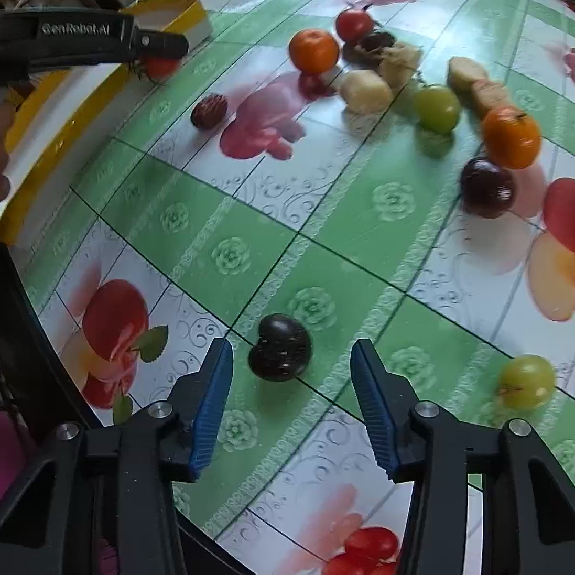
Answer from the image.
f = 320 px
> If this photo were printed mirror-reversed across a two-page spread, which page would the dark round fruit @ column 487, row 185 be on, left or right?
Left
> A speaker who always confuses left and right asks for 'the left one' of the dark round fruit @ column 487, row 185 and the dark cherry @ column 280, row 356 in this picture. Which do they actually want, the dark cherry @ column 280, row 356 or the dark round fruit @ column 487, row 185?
The dark round fruit
